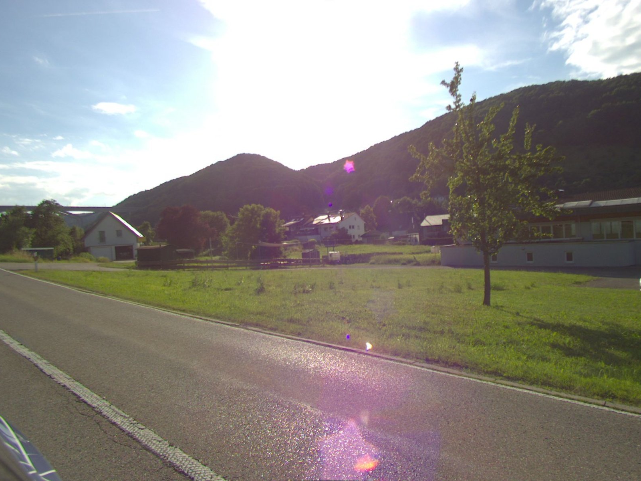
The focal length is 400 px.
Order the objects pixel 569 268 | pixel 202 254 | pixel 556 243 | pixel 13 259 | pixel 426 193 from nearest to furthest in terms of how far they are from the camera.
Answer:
1. pixel 426 193
2. pixel 569 268
3. pixel 556 243
4. pixel 13 259
5. pixel 202 254

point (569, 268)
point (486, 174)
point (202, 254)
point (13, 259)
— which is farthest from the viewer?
point (202, 254)

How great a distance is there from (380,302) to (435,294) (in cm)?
451

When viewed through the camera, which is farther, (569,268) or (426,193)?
(569,268)

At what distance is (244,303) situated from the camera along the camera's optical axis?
1140 cm

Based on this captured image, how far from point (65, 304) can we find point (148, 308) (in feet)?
7.61

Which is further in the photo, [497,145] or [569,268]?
[569,268]

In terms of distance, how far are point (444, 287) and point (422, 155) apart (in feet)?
29.4

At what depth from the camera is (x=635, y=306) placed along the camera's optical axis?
11.6 metres

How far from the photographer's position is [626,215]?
100 ft

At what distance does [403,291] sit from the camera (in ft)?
56.3

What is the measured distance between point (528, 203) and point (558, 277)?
16487mm

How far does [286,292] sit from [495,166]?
8.15 m

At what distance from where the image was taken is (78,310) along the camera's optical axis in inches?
367

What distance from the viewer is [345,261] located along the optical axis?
50578 millimetres

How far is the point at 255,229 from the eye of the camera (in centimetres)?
6074

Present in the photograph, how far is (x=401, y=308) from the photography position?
10690mm

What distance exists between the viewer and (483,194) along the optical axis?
11.6m

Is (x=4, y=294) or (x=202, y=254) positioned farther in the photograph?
(x=202, y=254)

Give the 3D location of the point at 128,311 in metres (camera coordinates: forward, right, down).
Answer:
(9.27, -4.38, 1.57)

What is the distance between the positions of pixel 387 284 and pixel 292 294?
316 inches

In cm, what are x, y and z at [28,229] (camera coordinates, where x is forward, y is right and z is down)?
(5439, -3879, -136)

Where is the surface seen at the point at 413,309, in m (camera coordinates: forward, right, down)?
(10.54, 2.48, 1.77)
